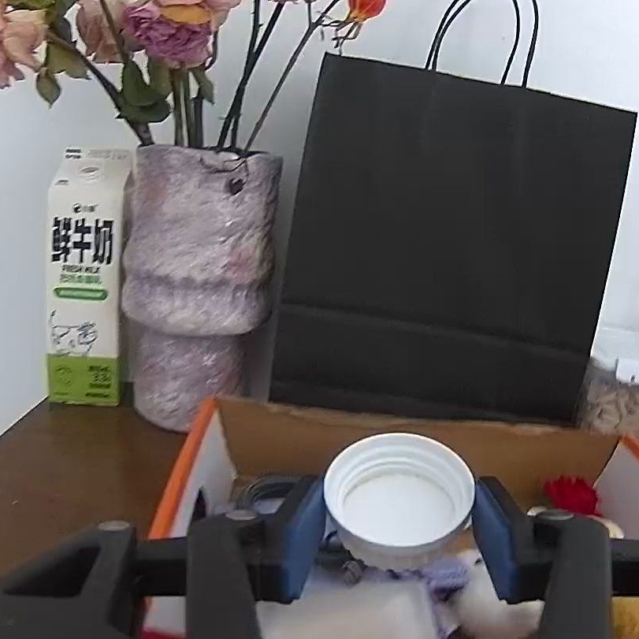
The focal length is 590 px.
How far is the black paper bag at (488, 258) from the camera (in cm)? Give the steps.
Actual size ≈ 24.7 cm
Edges: (292, 223), (605, 280)
Size in the image = √((605 - 292)² + (280 - 223)²) = 318 px
Distance from the camera = focal length · actual size / size in the image = 590 · 24.7 / 318 = 45.8 cm
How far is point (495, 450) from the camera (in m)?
0.429
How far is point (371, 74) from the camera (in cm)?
41.7
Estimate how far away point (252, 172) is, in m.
0.432
